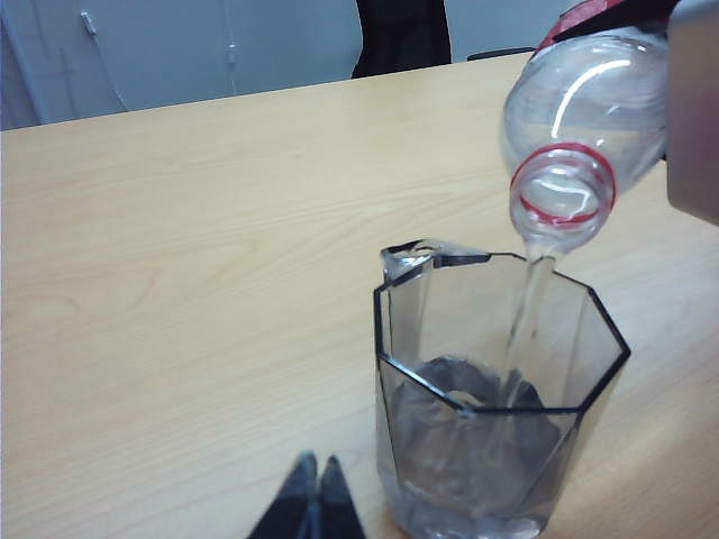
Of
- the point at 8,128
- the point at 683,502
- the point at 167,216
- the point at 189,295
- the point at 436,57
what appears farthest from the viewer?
the point at 8,128

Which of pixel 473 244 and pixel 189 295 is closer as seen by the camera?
pixel 189 295

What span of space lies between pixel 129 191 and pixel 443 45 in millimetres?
1198

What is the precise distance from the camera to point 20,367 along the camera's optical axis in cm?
28.9

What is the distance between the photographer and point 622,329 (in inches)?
12.34

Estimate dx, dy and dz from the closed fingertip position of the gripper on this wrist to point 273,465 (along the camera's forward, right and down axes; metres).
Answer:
(0.144, -0.035, 0.053)

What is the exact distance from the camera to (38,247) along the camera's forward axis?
15.35 inches

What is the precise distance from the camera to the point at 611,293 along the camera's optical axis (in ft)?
1.122

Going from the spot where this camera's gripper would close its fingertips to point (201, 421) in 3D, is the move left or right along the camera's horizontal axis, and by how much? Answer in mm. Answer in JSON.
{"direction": "left", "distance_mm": 75}

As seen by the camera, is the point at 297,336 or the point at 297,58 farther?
the point at 297,58

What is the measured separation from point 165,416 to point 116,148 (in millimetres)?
388

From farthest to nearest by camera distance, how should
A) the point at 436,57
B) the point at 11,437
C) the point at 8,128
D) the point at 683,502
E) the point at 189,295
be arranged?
1. the point at 8,128
2. the point at 436,57
3. the point at 189,295
4. the point at 11,437
5. the point at 683,502

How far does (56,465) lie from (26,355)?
3.49 inches

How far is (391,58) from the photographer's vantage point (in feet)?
5.015

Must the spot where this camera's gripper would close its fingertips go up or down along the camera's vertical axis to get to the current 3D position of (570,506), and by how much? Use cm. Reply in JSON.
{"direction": "down", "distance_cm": 6.4}

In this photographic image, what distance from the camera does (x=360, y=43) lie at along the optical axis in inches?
77.94

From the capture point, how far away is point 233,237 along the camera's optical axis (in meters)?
0.401

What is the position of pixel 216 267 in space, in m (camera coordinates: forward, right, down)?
(0.368, -0.110, -0.002)

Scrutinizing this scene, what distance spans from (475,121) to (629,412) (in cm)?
43.3

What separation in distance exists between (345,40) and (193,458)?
6.436 ft

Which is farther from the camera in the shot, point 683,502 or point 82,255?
point 82,255

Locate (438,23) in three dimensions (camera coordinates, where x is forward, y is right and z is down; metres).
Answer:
(1.402, 0.190, -0.679)

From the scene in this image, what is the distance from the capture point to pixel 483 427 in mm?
157

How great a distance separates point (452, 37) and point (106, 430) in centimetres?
217.5

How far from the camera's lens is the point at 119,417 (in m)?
0.262

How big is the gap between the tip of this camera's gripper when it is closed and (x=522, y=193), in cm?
11.6

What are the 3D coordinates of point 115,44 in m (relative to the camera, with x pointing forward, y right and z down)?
(1.609, -0.797, -0.712)
